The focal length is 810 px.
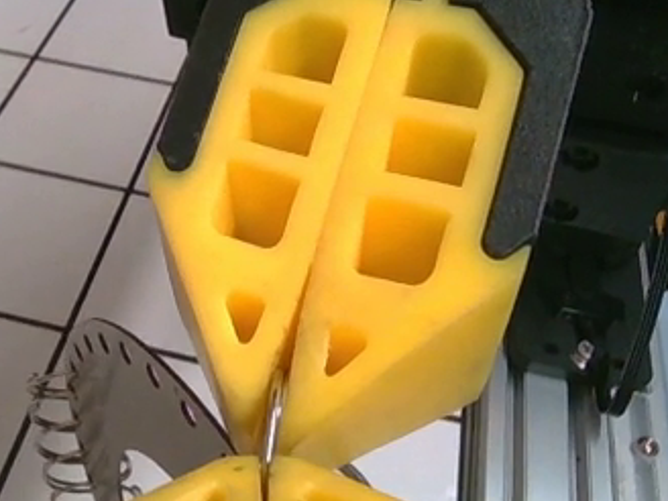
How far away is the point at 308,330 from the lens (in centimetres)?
9.8

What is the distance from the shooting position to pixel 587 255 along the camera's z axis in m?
0.450

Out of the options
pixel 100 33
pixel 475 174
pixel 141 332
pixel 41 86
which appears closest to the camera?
pixel 475 174

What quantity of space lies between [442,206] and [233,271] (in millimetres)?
27

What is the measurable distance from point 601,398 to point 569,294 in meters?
0.058

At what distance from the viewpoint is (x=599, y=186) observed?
6.15 inches

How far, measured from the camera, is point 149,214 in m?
0.450

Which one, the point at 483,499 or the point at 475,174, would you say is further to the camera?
the point at 483,499

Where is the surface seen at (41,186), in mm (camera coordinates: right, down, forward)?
(-169, -37, 451)

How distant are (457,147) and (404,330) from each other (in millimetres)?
26

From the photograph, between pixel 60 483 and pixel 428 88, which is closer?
pixel 428 88

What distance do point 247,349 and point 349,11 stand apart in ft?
0.160

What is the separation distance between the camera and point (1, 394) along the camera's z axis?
0.368 meters

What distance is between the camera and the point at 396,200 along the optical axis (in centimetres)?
10.2

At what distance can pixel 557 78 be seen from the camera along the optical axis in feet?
0.347

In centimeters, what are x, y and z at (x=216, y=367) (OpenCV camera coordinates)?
(-1.4, 1.4, 9.8)

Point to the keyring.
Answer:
(121, 406)

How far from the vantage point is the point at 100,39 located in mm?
543
